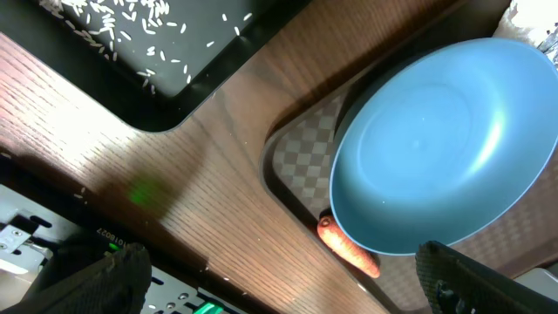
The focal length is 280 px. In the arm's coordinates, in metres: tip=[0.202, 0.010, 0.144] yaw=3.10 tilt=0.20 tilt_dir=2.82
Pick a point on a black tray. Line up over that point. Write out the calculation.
Black tray: at (107, 79)
Where the gripper would land: (243, 107)
Offset right in the image: about -0.088 m
Offset up in the image: about 0.029 m
Image right, in the arm's axes = (cos(yaw), sin(yaw)) = (cos(3.10), sin(3.10)) = (-0.999, 0.042)
Image up, in the arm's axes = (-sin(yaw), cos(yaw)) = (-0.042, -0.999)
Move = offset right * image right + offset up * image up = -0.088 * (-0.999, 0.042) + 0.029 * (-0.042, -0.999) = (0.087, -0.033) m
Target = tip + move = (0.202, 0.010) + (0.087, -0.033) = (0.289, -0.023) m
Length of the move = sqrt(0.087^2 + (-0.033)^2) = 0.093 m
Lined up to begin with (within 0.02 m)? 0.093 >= 0.02, so no
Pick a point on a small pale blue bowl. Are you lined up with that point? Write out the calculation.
Small pale blue bowl: at (448, 142)
Where the gripper would land: (243, 107)
Offset right in the image: about 0.195 m
Offset up in the image: about -0.042 m
Image right, in the arm's axes = (cos(yaw), sin(yaw)) = (cos(3.10), sin(3.10)) = (-0.999, 0.042)
Image up, in the arm's axes = (-sin(yaw), cos(yaw)) = (-0.042, -0.999)
Move = offset right * image right + offset up * image up = 0.195 * (-0.999, 0.042) + (-0.042) * (-0.042, -0.999) = (-0.193, 0.050) m
Target = tip + move = (0.202, 0.010) + (-0.193, 0.050) = (0.009, 0.060) m
Length of the move = sqrt((-0.193)^2 + 0.050^2) = 0.199 m
Lined up (within 0.02 m)? 0.199 >= 0.02, so no
